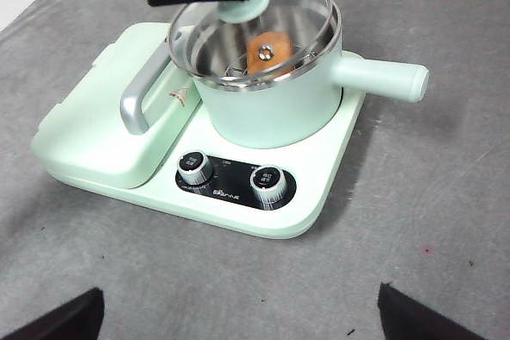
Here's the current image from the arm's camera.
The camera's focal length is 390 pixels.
Query: How much further along its pointing direction must the tool tip go to reach the level of the potatoes seen at (270, 51)?
Result: 11.2 in.
Query: left or right of the gripper, the potatoes seen at (270, 51)?
Result: Right.
